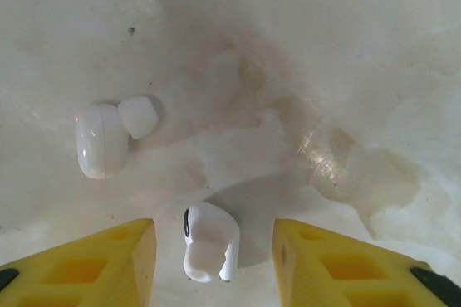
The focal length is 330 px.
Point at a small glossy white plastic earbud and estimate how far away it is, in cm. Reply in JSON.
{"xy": [212, 241], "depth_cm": 10.4}
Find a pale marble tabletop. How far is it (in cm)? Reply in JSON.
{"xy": [345, 33], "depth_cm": 9.3}
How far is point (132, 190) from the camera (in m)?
0.107
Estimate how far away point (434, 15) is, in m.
0.092
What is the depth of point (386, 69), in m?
0.096
